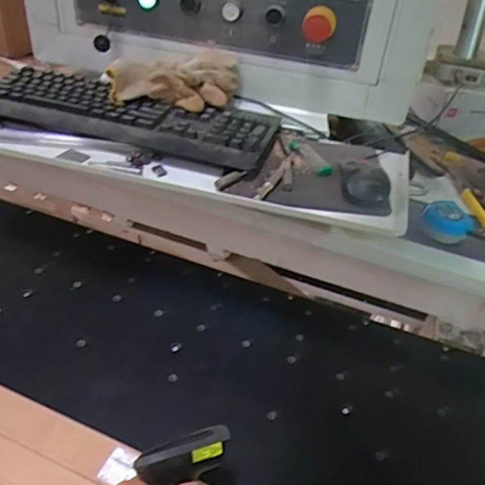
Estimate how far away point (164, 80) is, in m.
0.729
